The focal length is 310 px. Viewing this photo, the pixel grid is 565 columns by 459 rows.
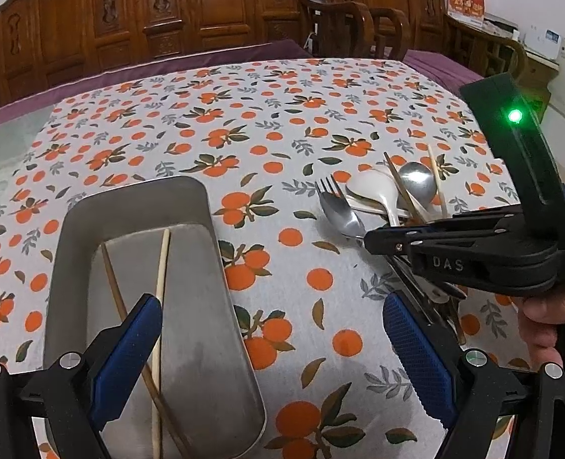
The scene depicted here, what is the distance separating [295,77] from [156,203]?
42.5 centimetres

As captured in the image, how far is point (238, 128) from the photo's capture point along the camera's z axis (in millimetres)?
399

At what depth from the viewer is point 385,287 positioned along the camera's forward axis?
236 millimetres

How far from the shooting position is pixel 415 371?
86mm

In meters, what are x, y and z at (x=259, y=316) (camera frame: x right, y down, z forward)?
(-0.016, 0.064, 0.218)

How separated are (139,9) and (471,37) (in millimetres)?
1502

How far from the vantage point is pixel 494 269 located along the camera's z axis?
11.1 centimetres

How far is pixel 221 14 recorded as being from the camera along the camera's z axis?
1008 millimetres

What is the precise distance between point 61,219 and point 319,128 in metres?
0.34

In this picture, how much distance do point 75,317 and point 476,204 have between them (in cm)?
40.7

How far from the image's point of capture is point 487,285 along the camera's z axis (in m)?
0.12

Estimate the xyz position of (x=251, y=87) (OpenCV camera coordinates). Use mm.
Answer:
(-54, -253, 506)

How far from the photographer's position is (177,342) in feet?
0.65

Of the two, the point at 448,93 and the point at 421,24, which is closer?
the point at 448,93

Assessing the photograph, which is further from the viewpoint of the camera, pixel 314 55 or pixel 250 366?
pixel 314 55

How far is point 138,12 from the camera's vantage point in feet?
2.98

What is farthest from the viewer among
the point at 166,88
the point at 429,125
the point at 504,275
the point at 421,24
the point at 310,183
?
the point at 421,24

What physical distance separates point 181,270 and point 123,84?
20.56 inches

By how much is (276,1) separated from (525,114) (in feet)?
4.26

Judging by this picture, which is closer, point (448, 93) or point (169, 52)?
point (448, 93)

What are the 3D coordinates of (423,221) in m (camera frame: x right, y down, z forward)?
(0.129, -0.006, 0.260)

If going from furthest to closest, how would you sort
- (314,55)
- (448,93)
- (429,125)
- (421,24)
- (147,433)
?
(421,24) → (314,55) → (448,93) → (429,125) → (147,433)

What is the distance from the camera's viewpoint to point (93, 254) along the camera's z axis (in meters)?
0.24
